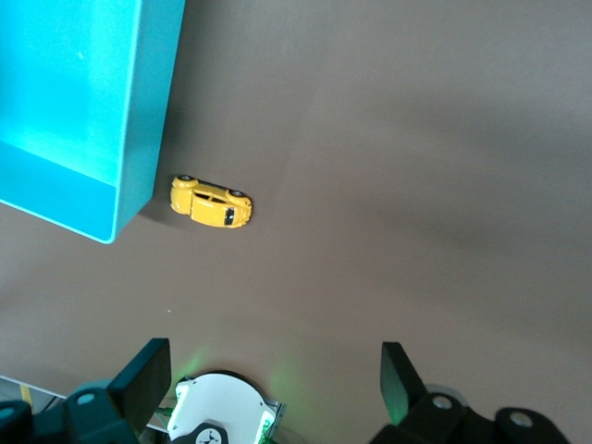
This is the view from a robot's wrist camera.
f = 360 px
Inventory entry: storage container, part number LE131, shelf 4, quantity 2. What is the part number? The part number is LE131.
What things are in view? A blue bin, a yellow toy car, a white rounded device with a green glow, and black gripper fingers are on or above a grey-brown surface.
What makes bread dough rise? Yeast.
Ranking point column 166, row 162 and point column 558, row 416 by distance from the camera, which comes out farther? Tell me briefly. It would be point column 558, row 416.
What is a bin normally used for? A bin is normally used for holding or storing things.
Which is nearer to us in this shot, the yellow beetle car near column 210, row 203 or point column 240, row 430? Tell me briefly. The yellow beetle car near column 210, row 203 is closest.
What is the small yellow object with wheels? A toy car.
